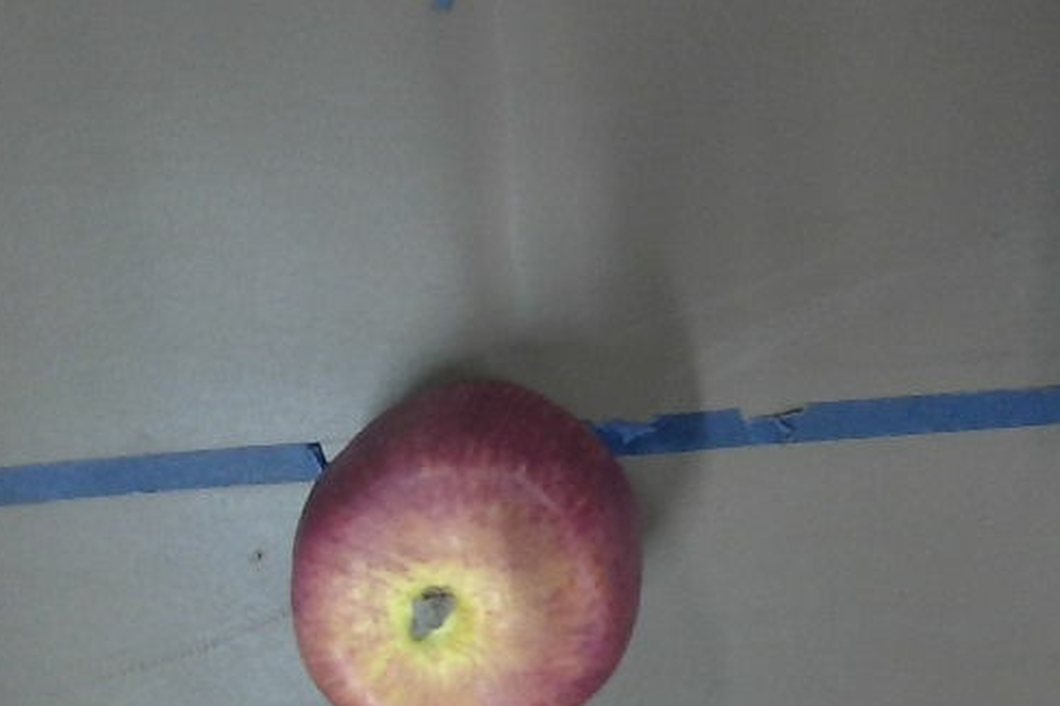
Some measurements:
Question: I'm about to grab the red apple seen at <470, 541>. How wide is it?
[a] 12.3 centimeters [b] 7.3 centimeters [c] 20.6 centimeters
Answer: b

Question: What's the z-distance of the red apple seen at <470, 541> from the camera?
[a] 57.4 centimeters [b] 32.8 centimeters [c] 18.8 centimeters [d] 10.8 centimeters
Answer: c

